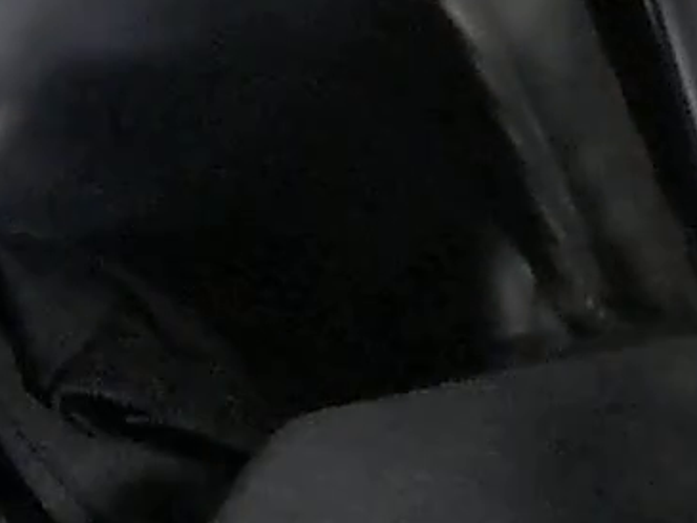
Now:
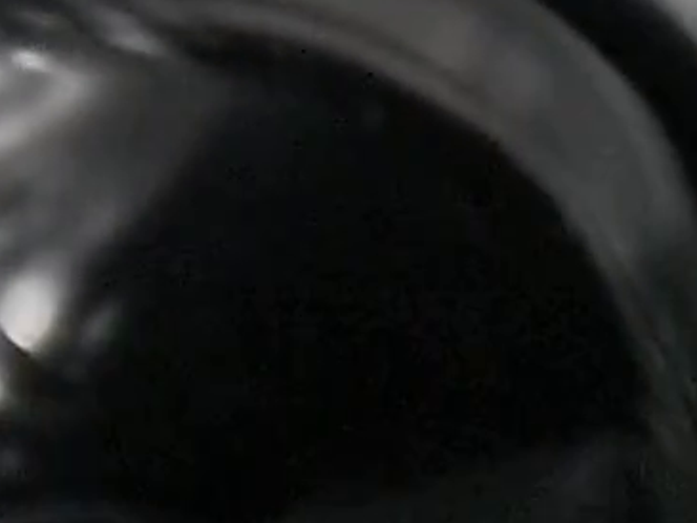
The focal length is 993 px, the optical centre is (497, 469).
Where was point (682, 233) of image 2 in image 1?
out of view
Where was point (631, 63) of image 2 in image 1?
out of view
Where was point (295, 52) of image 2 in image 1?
out of view
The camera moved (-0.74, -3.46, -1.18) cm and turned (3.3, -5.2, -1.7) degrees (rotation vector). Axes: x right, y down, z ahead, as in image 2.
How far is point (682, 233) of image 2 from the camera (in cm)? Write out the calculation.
In image 1: out of view, so can't triangulate
Depth ≈ 19.3 cm
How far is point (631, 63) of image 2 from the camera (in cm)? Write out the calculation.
In image 1: out of view, so can't triangulate
Depth ≈ 17.4 cm
